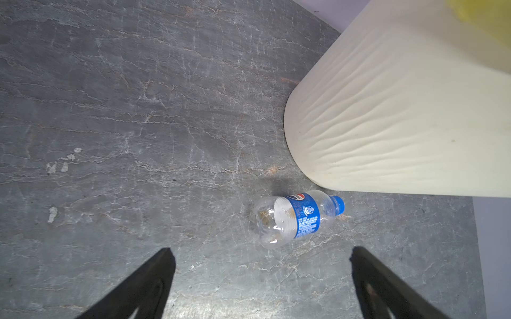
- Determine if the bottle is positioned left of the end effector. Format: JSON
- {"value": false}
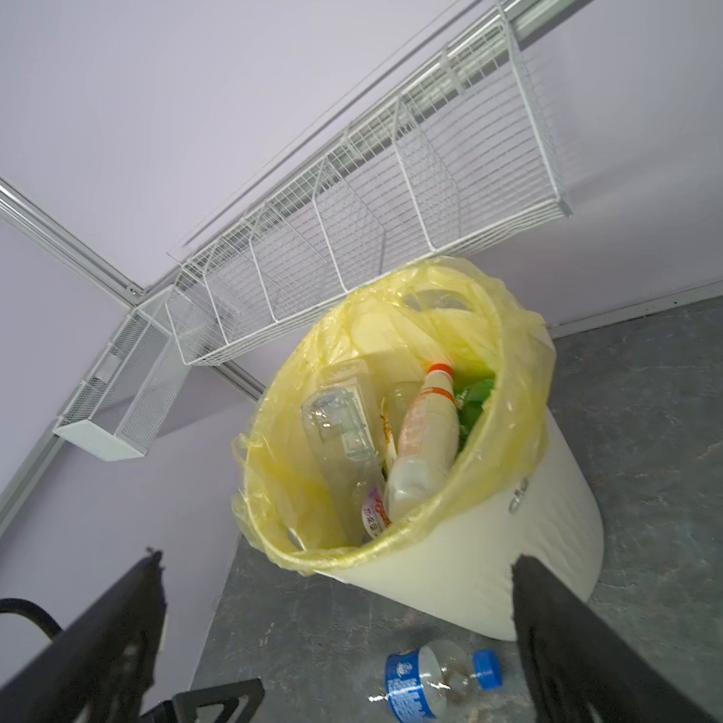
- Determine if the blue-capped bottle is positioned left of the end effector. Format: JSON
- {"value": false}
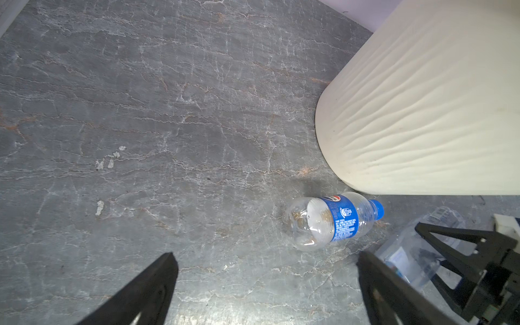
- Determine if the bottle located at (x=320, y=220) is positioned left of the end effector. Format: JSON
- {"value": false}
